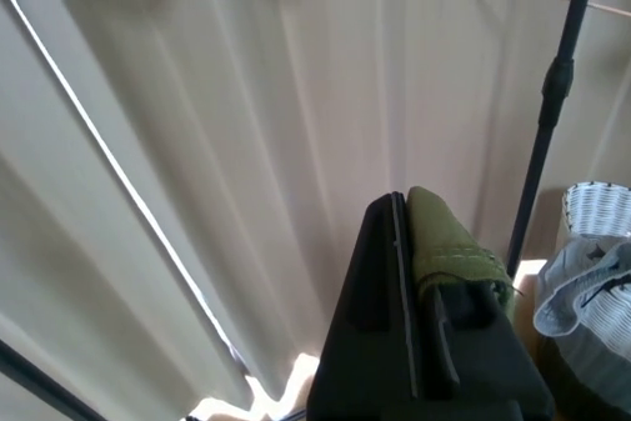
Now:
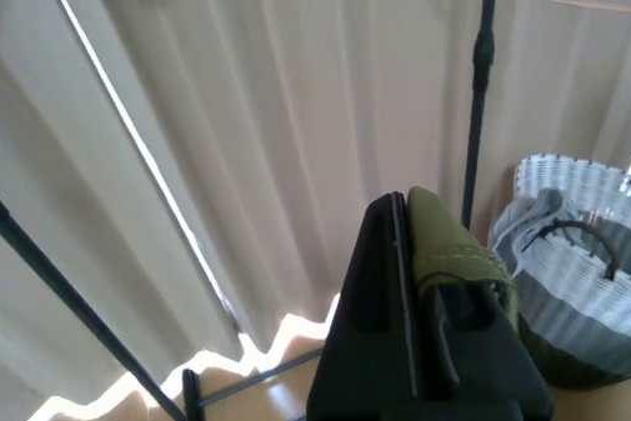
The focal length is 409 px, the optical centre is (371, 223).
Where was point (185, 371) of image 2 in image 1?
[189, 420]
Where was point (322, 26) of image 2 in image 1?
[356, 46]
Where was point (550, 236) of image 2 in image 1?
[616, 290]
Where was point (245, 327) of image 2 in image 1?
[254, 373]
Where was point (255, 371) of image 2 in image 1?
[267, 418]
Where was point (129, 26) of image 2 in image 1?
[115, 52]
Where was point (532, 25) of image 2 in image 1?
[593, 38]
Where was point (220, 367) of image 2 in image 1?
[227, 414]
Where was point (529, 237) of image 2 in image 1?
[592, 291]
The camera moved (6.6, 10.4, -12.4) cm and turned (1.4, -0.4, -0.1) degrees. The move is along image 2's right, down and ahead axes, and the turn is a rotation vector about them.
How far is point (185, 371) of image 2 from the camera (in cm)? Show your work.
Same point in image 1: (189, 420)
Lens distortion: small
With the camera's turn undone = (189, 420) rotated by (-1.4, 0.4, 0.1) degrees = (190, 432)
Disparity in y = 432 - 371 = 61 px
Pixels from centre = 432 - 223 = 209 px
Depth = (focal length * move down - pixels from centre * move ahead) / disparity = (409 * 10.4 - 209 * (-12.4)) / 61 = (4253.6 - (-2591.6)) / 61 = 6845.2 / 61 = 112.2 cm
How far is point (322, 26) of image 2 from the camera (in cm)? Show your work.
Same point in image 1: (356, 46)
Lens distortion: small
With the camera's turn undone = (356, 46) rotated by (-1.4, 0.4, 0.1) degrees = (359, 58)
Disparity in x = 359 - 322 = 37 px
Pixels from centre = 359 - 371 = -12 px
Depth = (focal length * move right - pixels from centre * move ahead) / disparity = (409 * 6.6 - (-12) * (-12.4)) / 37 = (2699.4 - 148.8) / 37 = 2550.6 / 37 = 68.9 cm
